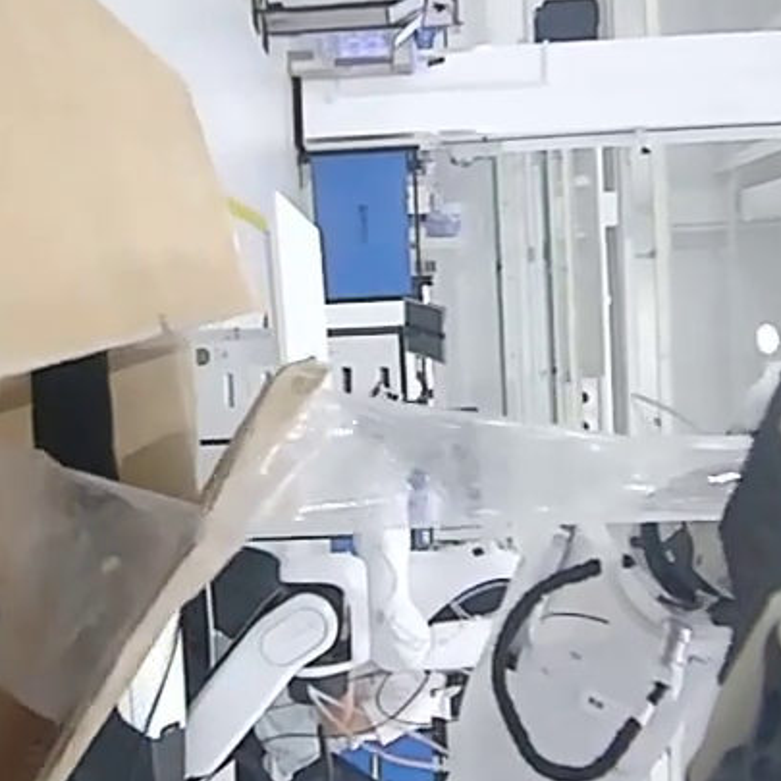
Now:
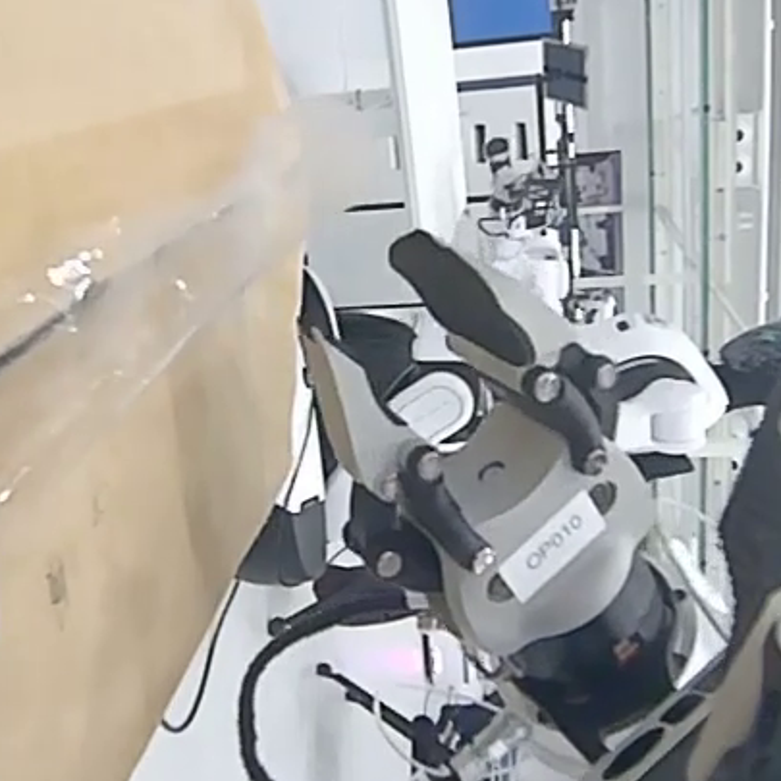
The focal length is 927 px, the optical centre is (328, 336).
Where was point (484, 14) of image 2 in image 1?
[352, 274]
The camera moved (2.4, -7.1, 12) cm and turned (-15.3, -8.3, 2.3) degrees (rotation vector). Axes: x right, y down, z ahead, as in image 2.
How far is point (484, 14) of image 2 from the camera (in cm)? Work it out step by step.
Same point in image 1: (352, 274)
Lens distortion: small
With the camera's turn undone = (352, 274) rotated by (15.3, 8.3, -2.3) degrees = (486, 7)
Shift in y = 7 - 14 = -7 px, too small to triangulate
Depth by eye ≈ 707.8 cm
